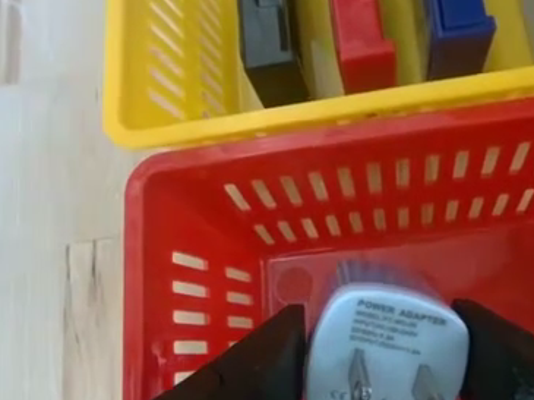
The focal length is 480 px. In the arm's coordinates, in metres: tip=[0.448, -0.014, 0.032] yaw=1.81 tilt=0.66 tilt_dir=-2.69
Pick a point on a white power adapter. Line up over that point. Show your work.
White power adapter: at (382, 364)
Going straight down, the gripper lands at: (383, 318)
Offset right in the image ≈ 0.001 m
Offset up in the image ≈ -0.010 m
Image right, in the arm's axes = (cos(yaw), sin(yaw)) = (cos(1.81), sin(1.81)) = (-0.237, 0.972)
Image up, in the arm's axes = (-sin(yaw), cos(yaw)) = (-0.972, -0.237)
Move = offset right * image right + offset up * image up = 0.001 * (-0.237, 0.972) + (-0.010) * (-0.972, -0.237) = (0.009, 0.003) m
New position = tip + move = (0.448, -0.014) + (0.009, 0.003) = (0.457, -0.011) m
Distance to move = sqrt(0.009^2 + 0.003^2) = 0.009 m
Lined up already (within 0.02 m)? 0.009 < 0.02, so yes
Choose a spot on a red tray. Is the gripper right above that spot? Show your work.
Red tray: at (204, 219)
Going straight down, the gripper lands at: (383, 318)
Offset right in the image ≈ -0.046 m
Offset up in the image ≈ 0.027 m
Image right, in the arm's axes = (cos(yaw), sin(yaw)) = (cos(1.81), sin(1.81)) = (-0.237, 0.972)
Image up, in the arm's axes = (-sin(yaw), cos(yaw)) = (-0.972, -0.237)
Move = offset right * image right + offset up * image up = -0.046 * (-0.237, 0.972) + 0.027 * (-0.972, -0.237) = (-0.015, -0.051) m
New position = tip + move = (0.448, -0.014) + (-0.015, -0.051) = (0.433, -0.065) m
Distance to move = sqrt((-0.015)^2 + (-0.051)^2) = 0.053 m
Lined up (within 0.02 m)? 0.053 >= 0.02, so no
